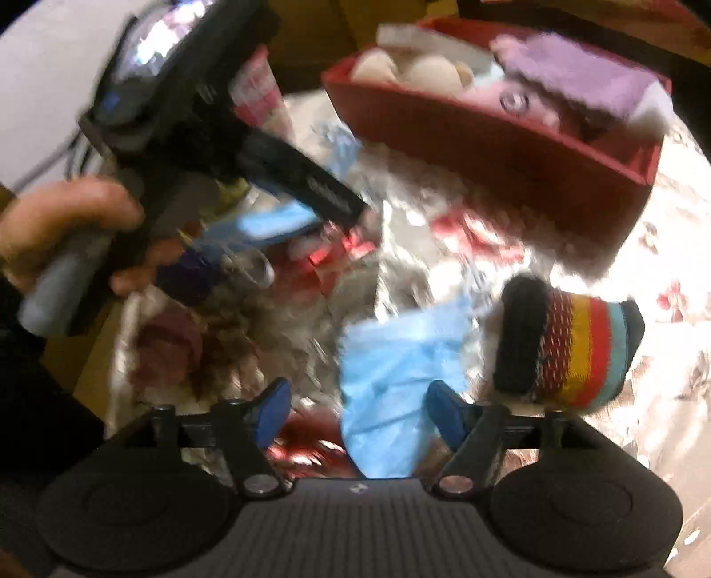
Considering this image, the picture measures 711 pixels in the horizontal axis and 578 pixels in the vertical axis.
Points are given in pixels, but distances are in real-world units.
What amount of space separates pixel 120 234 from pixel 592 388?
0.232 metres

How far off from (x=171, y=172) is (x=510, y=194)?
216 mm

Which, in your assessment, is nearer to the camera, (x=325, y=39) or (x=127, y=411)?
(x=127, y=411)

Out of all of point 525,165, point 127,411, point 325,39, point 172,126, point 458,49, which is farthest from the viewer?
point 325,39

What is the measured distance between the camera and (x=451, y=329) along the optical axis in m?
0.187

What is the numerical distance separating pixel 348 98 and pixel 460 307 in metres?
0.208

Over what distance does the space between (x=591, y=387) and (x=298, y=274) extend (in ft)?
0.673

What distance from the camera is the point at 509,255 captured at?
0.645 ft

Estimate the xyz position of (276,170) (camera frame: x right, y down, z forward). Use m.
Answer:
(-0.036, -0.060, 0.130)

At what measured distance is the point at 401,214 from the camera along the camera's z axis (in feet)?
0.776

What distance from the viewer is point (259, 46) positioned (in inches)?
4.08

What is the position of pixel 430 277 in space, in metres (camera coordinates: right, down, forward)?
(0.045, -0.021, 0.209)

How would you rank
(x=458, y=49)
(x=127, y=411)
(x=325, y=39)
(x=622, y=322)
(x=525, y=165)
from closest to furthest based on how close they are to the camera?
1. (x=622, y=322)
2. (x=525, y=165)
3. (x=458, y=49)
4. (x=127, y=411)
5. (x=325, y=39)

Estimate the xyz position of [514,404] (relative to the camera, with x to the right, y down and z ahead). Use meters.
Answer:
(0.084, 0.051, 0.161)

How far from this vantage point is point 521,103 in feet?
0.550

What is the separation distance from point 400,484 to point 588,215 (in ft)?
0.650

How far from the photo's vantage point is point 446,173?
24.0 cm

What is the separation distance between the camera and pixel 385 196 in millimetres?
248

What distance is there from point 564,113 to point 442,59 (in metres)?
0.119

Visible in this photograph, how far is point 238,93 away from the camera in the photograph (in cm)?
22.6

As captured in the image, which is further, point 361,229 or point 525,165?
point 361,229

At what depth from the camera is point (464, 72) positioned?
213 mm

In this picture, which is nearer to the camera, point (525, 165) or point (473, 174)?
point (525, 165)
